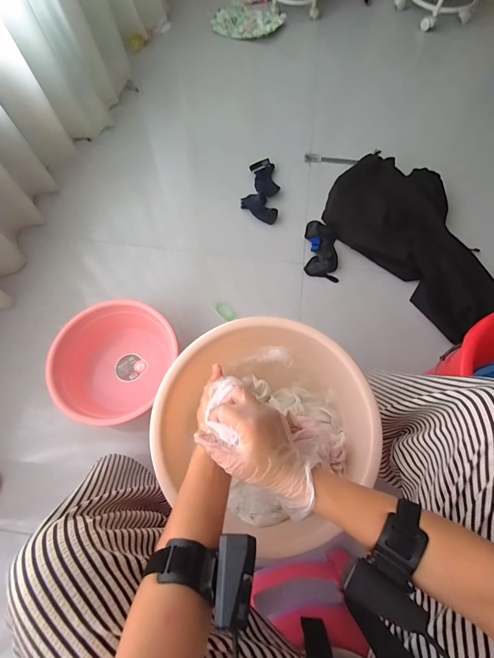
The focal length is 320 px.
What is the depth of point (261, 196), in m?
1.034
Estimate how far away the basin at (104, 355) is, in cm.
80.1
